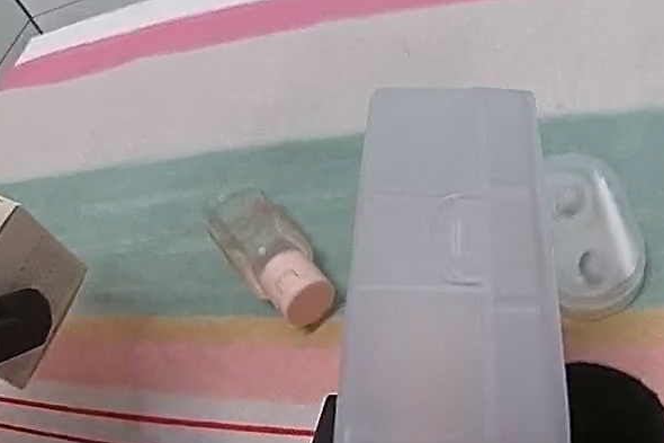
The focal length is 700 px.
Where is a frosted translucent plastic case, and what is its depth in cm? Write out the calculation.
Pixel: (451, 354)
Opposite edges: (341, 343), (562, 343)
Size in the image = 562 - 341 = 221 px
Real size ≈ 2.6 cm
Distance = focal length · real size / size in the image = 700 · 2.6 / 221 = 8.2 cm
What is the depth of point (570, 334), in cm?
22.6
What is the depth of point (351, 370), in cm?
7.8
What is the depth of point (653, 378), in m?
0.210
